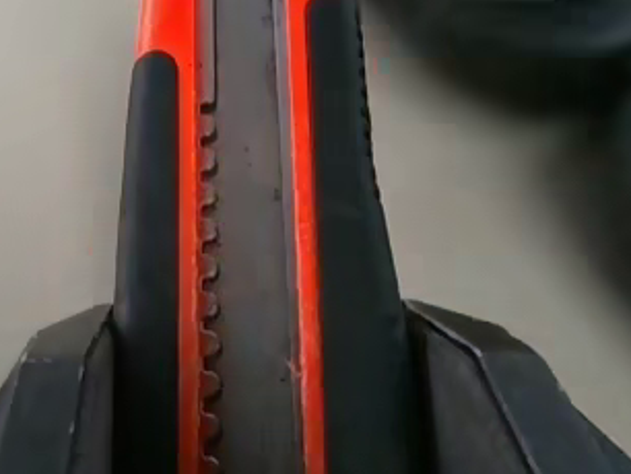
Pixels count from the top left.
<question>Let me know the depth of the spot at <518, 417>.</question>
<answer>The camera depth at the spot at <518, 417> is 6.7 centimetres.</answer>
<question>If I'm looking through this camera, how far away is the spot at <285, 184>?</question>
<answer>Relative to the camera, the spot at <285, 184> sits at a depth of 9.3 centimetres.</answer>
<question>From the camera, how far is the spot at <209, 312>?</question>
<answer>The spot at <209, 312> is at a depth of 8.5 centimetres.</answer>
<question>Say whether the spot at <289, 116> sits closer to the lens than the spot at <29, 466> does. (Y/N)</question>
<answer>N</answer>
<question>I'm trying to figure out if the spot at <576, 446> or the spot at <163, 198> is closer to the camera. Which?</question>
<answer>Comparing the spot at <576, 446> with the spot at <163, 198>, the nearer to the camera is the spot at <576, 446>.</answer>
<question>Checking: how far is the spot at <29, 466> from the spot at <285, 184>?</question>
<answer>The segment joining the spot at <29, 466> and the spot at <285, 184> has a length of 4.5 centimetres.</answer>
